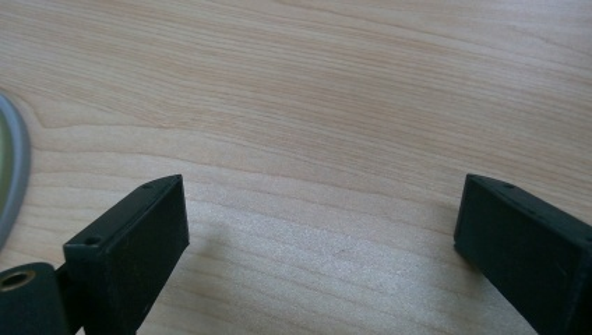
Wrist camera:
what is distance of the spot at pixel (x=356, y=267) to the camera
[centimeters] Digits only.
9.9
Which one's further back, the spot at pixel (x=66, y=214) or the spot at pixel (x=419, y=46)?
spot at pixel (x=419, y=46)
depth from camera for the spot at pixel (x=90, y=161)
[centimeters] Digits only.
12.5
How much distance separates the camera from the spot at pixel (x=214, y=137)? [centimeters] Digits only.
12.5
Let me know the depth of the spot at pixel (x=215, y=200). [centimeters] Digits only.
11.2
